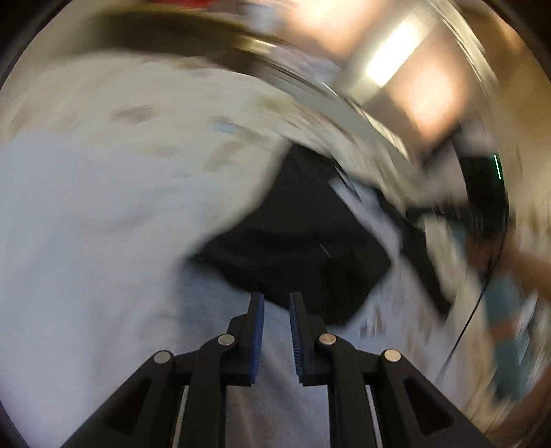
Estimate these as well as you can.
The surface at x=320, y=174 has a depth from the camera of 0.369 metres.
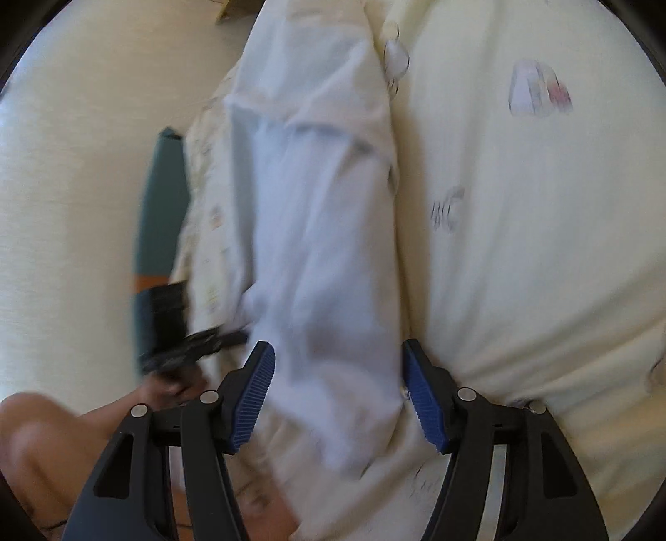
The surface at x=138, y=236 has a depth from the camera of 0.594 metres.
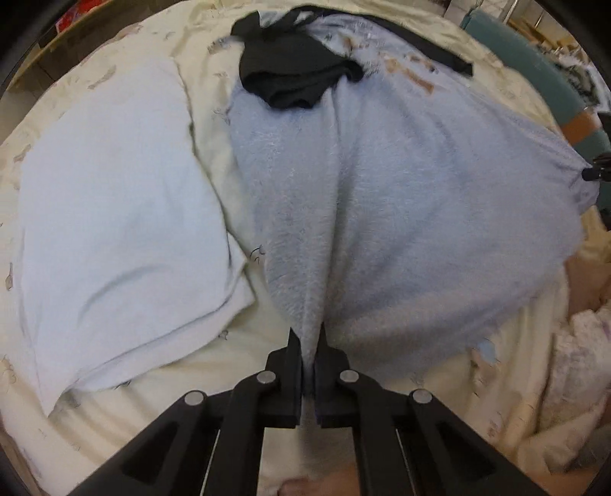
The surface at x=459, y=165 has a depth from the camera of 0.197 metres.
